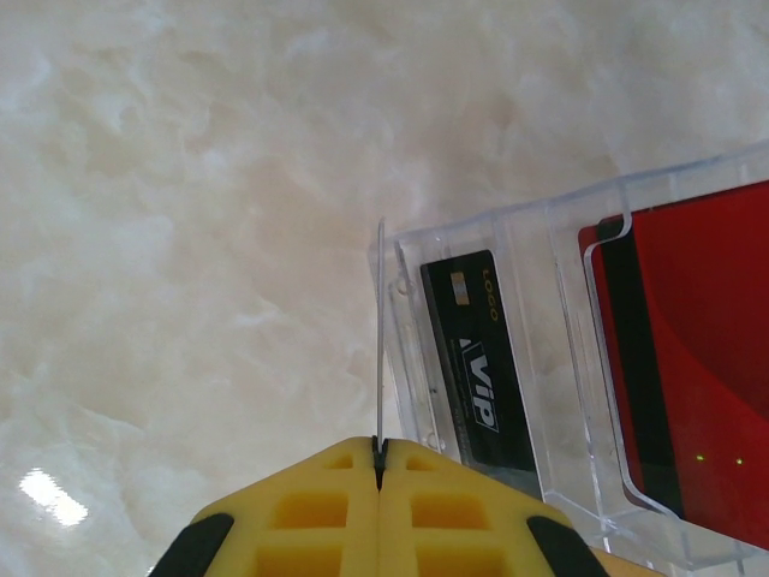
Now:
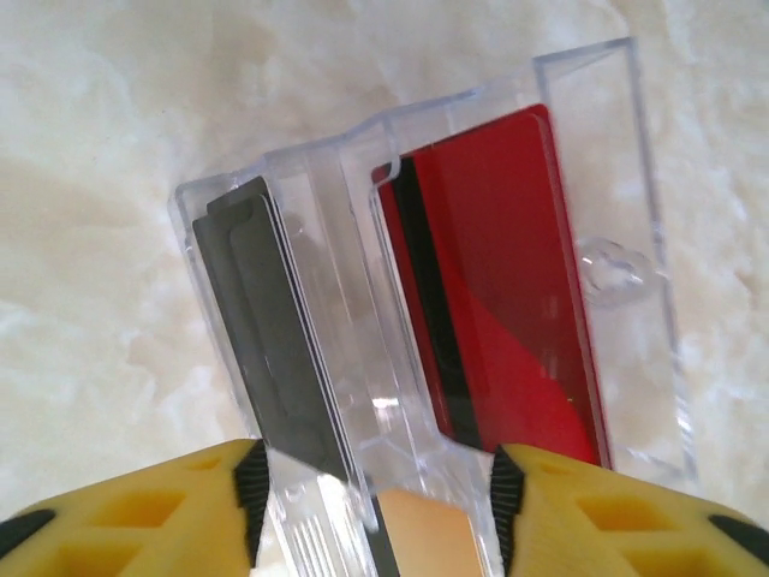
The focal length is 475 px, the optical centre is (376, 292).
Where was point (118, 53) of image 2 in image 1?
[391, 108]
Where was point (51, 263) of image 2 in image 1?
[305, 274]
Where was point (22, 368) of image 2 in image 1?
[265, 359]
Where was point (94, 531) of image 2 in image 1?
on the gripper
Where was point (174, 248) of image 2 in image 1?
[405, 276]
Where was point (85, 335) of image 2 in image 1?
[319, 341]
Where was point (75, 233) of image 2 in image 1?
[329, 251]
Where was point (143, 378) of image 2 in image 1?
[357, 387]
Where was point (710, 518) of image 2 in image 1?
on the gripper
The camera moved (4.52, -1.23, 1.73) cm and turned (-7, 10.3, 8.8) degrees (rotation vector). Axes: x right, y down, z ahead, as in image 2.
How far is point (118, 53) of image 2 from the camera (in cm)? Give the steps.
Match in image 1: (391, 108)
Lens distortion: small
Without the rotation = (391, 108) rotated by (7, -10.3, -8.8) degrees = (268, 41)
Shift in x = 268 - 118 = 150 px
Pixels from centre = 268 - 376 = -108 px
Depth = (focal length × move right - pixels from centre × move ahead) / shift = (475 × 4.52 - (-108) × 1.73) / 150 = (2147 - (-186.84)) / 150 = 2333.84 / 150 = 15.6 cm
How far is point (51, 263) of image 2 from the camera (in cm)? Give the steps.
Match in image 1: (305, 274)
Lens distortion: small
Without the rotation = (305, 274) rotated by (7, -10.3, -8.8) degrees = (207, 232)
Shift in x = 207 - 51 = 156 px
Pixels from centre = 207 - 376 = -169 px
Depth = (focal length × move right - pixels from centre × move ahead) / shift = (475 × 4.52 - (-169) × 1.73) / 156 = (2147 - (-292.37)) / 156 = 2439.37 / 156 = 15.6 cm
